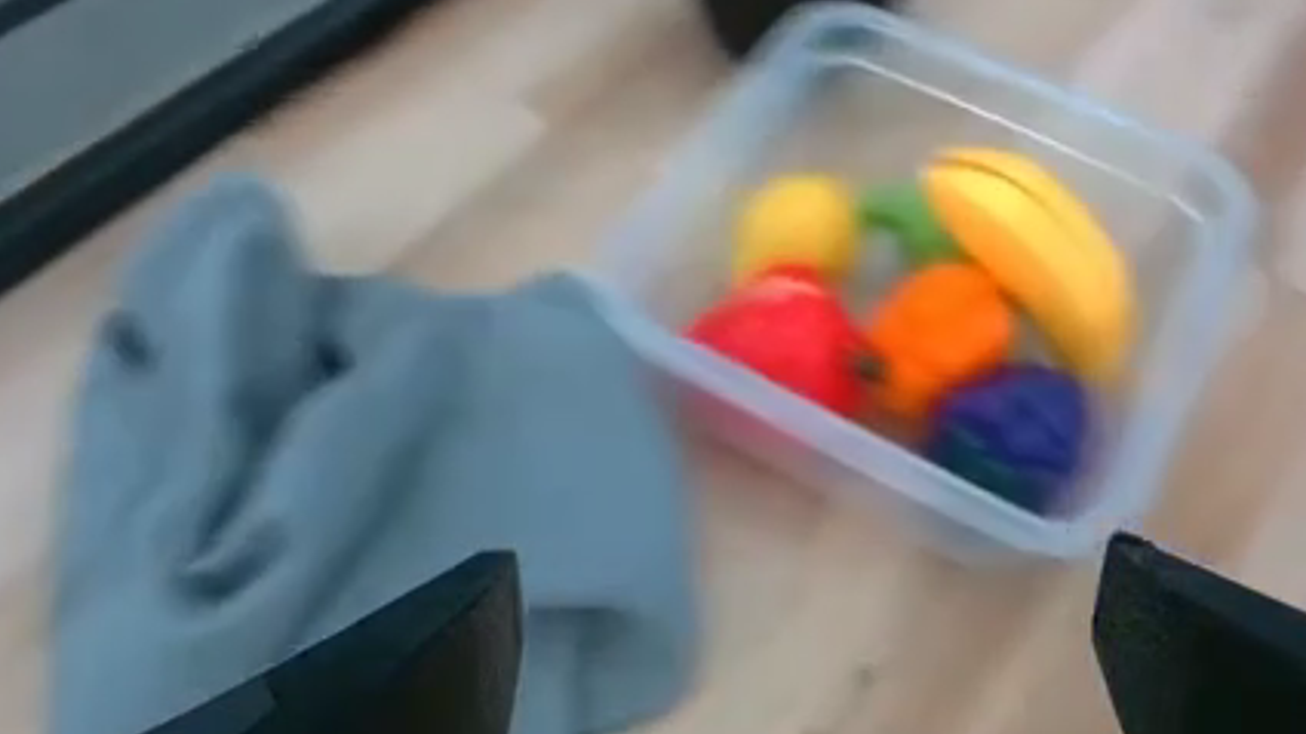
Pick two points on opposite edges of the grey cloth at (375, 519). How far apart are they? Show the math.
Actual size ≈ 18.9 cm
Endpoints: (72, 459), (690, 582)
Apparent size = √((690 - 72)² + (582 - 459)²) = 630 px
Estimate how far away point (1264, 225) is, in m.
0.413
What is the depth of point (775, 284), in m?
0.312
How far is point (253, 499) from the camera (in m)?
0.245
